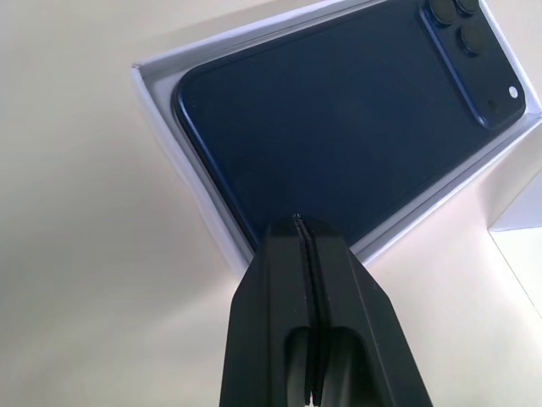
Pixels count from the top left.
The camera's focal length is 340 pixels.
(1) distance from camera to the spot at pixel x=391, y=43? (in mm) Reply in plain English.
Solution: 134 mm or so.
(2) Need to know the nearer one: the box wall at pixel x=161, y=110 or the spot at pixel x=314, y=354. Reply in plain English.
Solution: The closer one is the spot at pixel x=314, y=354.
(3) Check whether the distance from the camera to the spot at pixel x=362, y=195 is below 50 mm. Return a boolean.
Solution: False
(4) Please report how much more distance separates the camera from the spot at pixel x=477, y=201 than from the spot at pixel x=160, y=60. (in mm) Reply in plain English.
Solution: Something like 56 mm.
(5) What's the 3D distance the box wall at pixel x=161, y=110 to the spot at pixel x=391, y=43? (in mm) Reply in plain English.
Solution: Roughly 96 mm.
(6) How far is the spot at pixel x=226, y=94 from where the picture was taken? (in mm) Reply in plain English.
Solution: 102 mm.
